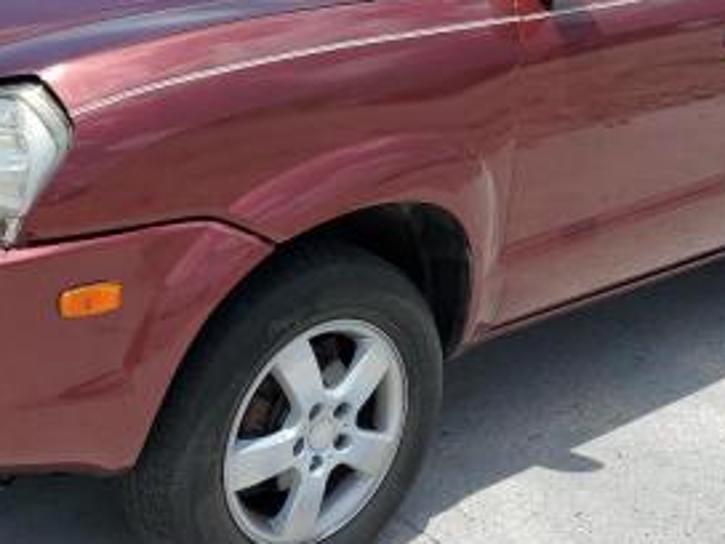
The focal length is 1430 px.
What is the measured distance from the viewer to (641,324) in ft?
15.4

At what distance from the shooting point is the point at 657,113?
3.54 metres

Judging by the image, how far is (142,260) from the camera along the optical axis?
2504 mm

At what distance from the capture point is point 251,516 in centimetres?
299

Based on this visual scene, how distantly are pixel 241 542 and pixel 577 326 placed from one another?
6.58 feet

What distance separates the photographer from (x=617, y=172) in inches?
137

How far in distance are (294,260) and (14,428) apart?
2.09ft

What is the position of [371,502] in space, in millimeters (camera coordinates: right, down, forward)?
(20, 501, 3159)

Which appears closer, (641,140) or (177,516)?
(177,516)

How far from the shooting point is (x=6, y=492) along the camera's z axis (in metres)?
3.41

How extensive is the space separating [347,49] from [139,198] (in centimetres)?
57

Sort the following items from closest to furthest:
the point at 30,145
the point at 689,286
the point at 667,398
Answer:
1. the point at 30,145
2. the point at 667,398
3. the point at 689,286

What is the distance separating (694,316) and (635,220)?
1298 millimetres

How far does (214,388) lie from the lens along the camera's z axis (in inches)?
106

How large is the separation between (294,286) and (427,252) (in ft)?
1.66

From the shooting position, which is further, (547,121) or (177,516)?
(547,121)

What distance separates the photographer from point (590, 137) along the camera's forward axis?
11.1 feet

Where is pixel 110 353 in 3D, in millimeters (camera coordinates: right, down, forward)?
(-442, 142, 2516)

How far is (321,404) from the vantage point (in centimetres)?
295

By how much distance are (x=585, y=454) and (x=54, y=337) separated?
1.78 metres

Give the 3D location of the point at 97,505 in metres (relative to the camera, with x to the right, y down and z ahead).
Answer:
(-0.62, 0.54, 3.37)

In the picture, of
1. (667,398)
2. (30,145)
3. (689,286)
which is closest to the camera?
(30,145)

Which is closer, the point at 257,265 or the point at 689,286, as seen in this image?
the point at 257,265
